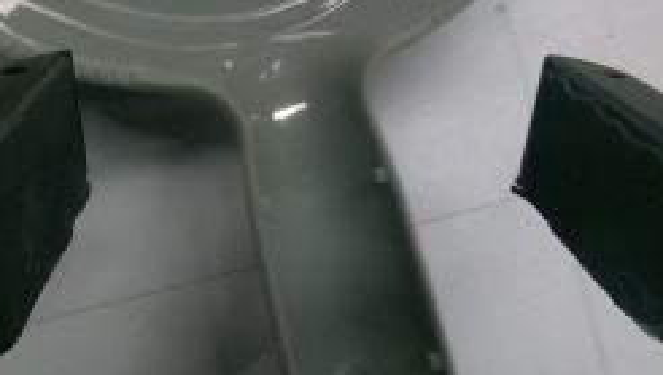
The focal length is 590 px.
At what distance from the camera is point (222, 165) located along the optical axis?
5.24 inches

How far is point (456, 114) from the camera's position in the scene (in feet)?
0.502

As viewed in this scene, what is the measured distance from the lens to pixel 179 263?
0.418 ft

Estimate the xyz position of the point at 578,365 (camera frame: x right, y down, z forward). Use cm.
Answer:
(6.1, 4.4, 15.7)

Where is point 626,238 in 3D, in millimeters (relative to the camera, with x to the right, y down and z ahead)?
(40, 7, 86)

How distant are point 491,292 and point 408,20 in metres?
0.071

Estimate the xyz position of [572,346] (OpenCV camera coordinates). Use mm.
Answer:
(60, 39, 157)

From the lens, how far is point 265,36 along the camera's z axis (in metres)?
0.122

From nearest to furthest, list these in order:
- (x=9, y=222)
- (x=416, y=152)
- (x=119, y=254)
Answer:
(x=9, y=222) < (x=119, y=254) < (x=416, y=152)

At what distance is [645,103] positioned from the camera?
8.8cm

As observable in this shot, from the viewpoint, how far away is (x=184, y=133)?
0.131 m

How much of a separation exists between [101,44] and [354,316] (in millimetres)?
70

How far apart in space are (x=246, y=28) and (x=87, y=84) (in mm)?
38

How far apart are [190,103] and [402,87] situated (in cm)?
5.4

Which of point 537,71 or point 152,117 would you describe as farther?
point 537,71

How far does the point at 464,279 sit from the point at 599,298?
3.8cm

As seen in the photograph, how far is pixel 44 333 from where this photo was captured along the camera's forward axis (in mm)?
118

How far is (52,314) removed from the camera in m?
0.119

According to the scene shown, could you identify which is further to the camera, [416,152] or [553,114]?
[416,152]

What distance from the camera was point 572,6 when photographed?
0.165 m

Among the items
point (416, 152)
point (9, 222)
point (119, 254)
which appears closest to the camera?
point (9, 222)
